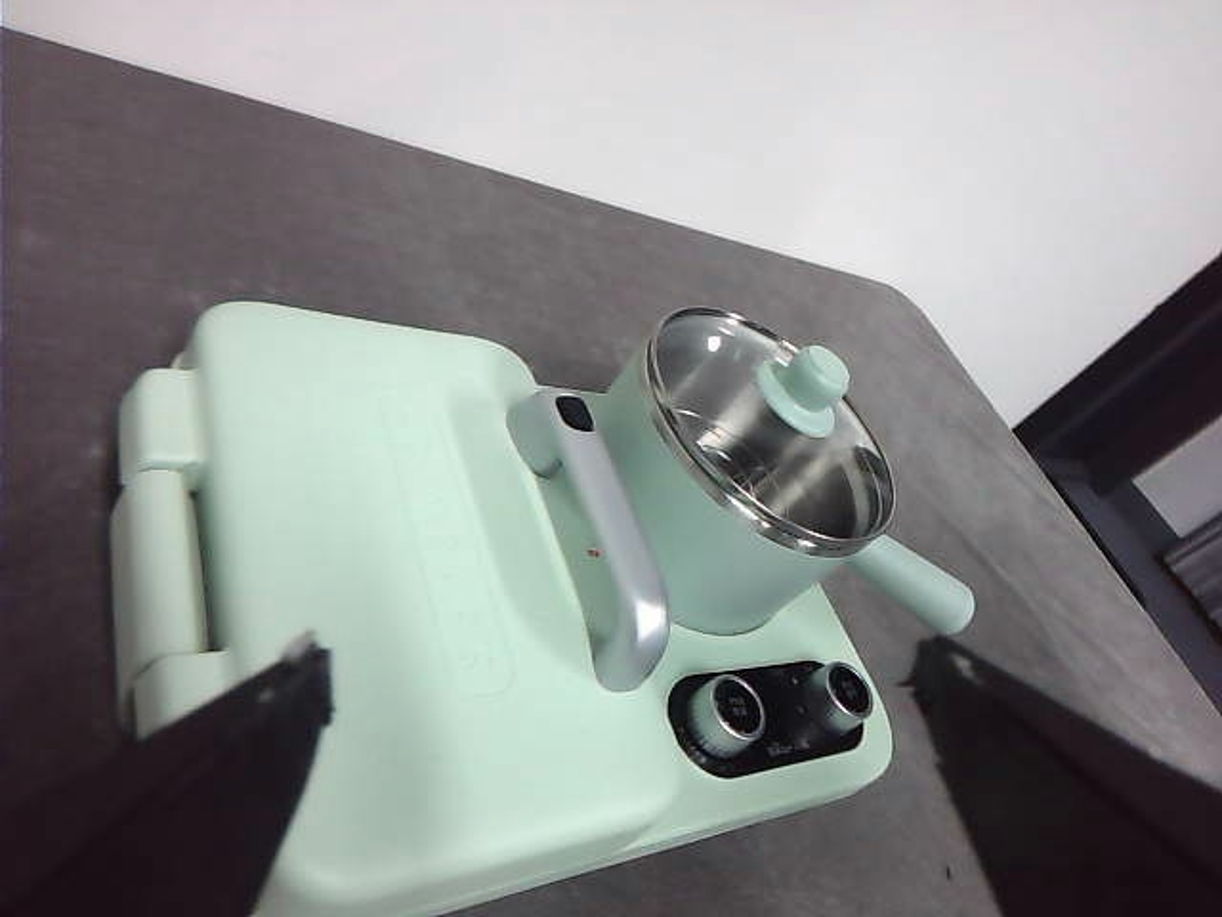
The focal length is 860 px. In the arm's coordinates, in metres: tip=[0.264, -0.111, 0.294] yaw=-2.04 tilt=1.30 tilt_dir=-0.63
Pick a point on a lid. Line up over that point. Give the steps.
Lid: pixel (753, 405)
Spot straight below the gripper: below the image
Gap right in the image ≈ 0.129 m
Gap up in the image ≈ 0.279 m
Image right, in the arm's axes = (cos(yaw), sin(yaw)) = (cos(-2.04), sin(-2.04)) = (-0.452, -0.892)
Image up, in the arm's axes = (-sin(yaw), cos(yaw)) = (0.892, -0.452)
Move = gap right × image right + gap up × image up = 0.129 × (-0.452, -0.892) + 0.279 × (0.892, -0.452) = (0.191, -0.241) m
Target = tip + move = (0.264, -0.111) + (0.191, -0.241) = (0.455, -0.352) m
Length of the move = √(0.191² + (-0.241)²) = 0.308 m
Lined up before moving (within 0.02 m)? 0.308 ≥ 0.02, so no
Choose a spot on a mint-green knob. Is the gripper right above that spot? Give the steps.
Mint-green knob: pixel (804, 386)
Spot straight below the gripper: below the image
Gap right in the image ≈ 0.142 m
Gap up in the image ≈ 0.274 m
Image right, in the arm's axes = (cos(yaw), sin(yaw)) = (cos(-2.04), sin(-2.04)) = (-0.452, -0.892)
Image up, in the arm's axes = (-sin(yaw), cos(yaw)) = (0.892, -0.452)
Move = gap right × image right + gap up × image up = 0.142 × (-0.452, -0.892) + 0.274 × (0.892, -0.452) = (0.180, -0.251) m
Target = tip + move = (0.264, -0.111) + (0.180, -0.251) = (0.444, -0.362) m
Length of the move = √(0.180² + (-0.251)²) = 0.309 m
Lined up (within 0.02 m)? 0.309 ≥ 0.02, so no
